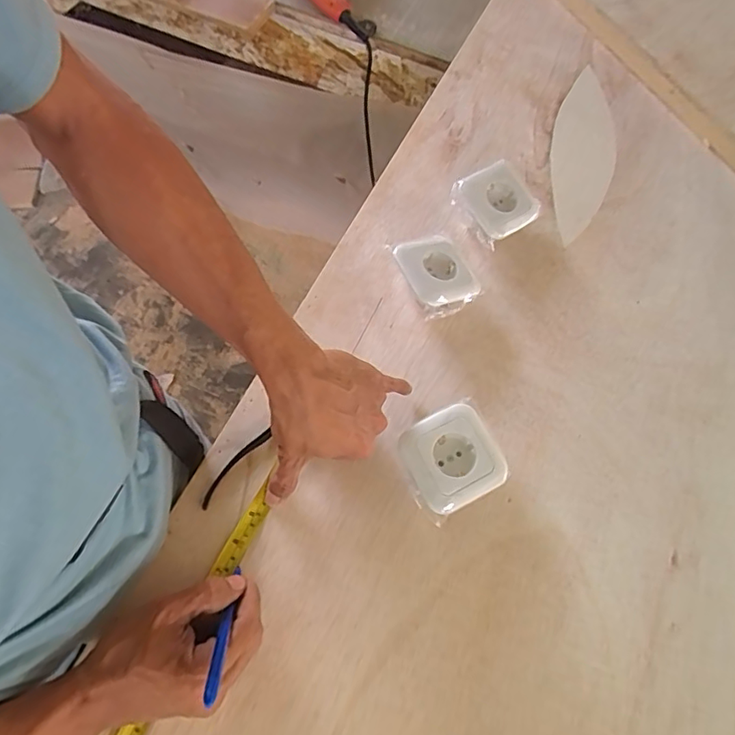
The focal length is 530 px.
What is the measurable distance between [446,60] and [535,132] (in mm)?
228

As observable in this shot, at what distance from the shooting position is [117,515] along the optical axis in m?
0.394

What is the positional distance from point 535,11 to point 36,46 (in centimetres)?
74.6

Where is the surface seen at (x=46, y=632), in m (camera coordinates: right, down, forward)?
(-0.211, 0.173, 0.365)

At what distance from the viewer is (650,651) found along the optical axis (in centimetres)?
44.1

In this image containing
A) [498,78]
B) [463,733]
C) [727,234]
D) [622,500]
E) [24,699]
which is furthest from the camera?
[498,78]

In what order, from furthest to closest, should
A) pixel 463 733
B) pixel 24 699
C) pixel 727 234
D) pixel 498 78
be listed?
pixel 498 78, pixel 727 234, pixel 463 733, pixel 24 699

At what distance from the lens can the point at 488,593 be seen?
0.460 m

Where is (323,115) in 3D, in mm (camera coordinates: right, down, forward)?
(-85, -486, 1002)

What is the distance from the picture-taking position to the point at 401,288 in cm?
57.6

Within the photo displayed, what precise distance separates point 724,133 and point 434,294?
451 millimetres

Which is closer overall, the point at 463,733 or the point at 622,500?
the point at 463,733

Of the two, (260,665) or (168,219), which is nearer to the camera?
(168,219)

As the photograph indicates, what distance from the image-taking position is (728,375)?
0.547m

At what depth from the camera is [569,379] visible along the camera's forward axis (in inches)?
21.29

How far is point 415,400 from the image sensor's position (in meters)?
0.531

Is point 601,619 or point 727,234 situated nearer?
point 601,619

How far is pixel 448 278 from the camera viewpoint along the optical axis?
1.810 feet

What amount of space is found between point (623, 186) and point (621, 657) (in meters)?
0.520

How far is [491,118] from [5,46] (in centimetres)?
56.5

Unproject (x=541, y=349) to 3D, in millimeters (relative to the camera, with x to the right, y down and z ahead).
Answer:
(184, -20, 553)

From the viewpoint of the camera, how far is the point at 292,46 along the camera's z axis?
89.3 centimetres

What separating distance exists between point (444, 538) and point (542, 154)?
0.488 meters
